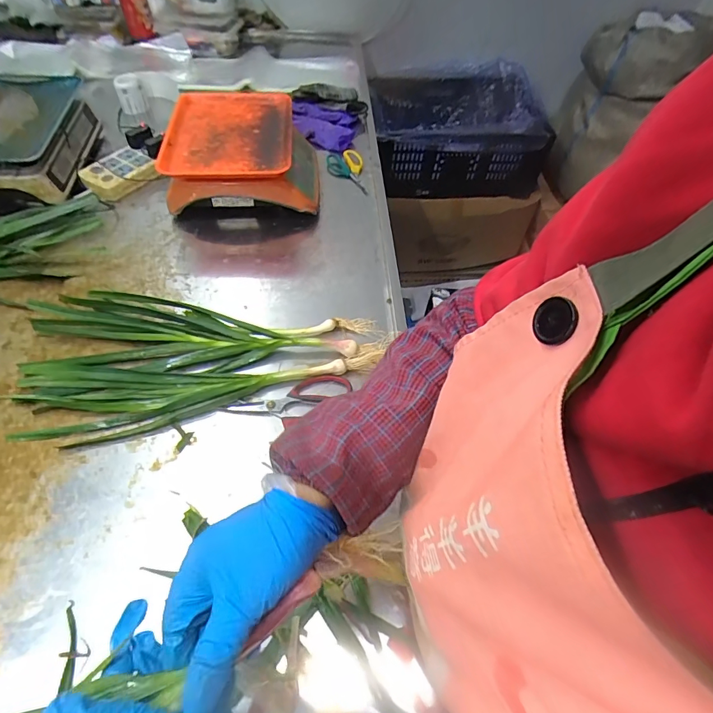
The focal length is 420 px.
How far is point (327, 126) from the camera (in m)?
1.048
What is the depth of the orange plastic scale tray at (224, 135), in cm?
82.3
